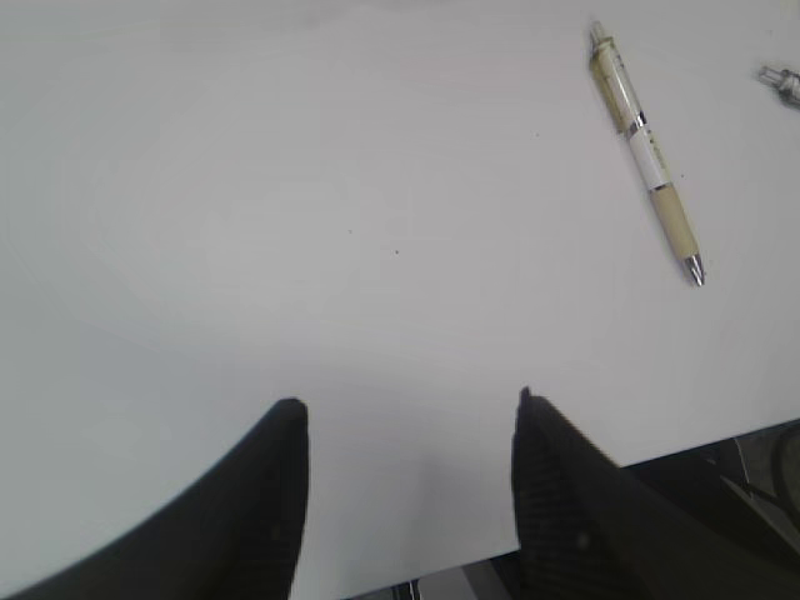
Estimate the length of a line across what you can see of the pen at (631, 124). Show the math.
Actual span ≈ 14.7 cm
Opposite edges: (591, 30), (699, 285)
Apparent span = √((699 − 591)² + (285 − 30)²) = 277 px
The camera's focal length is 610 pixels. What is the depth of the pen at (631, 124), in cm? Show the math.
Distance = focal length × actual span / apparent span = 610 × 14.7 / 277 = 32.4 cm
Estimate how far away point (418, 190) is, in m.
0.32
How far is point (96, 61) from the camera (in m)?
0.31
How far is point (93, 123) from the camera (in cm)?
30.9
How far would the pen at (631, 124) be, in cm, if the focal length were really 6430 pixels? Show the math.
Distance = focal length × actual span / apparent span = 6430 × 14.7 / 277 = 341.2 cm
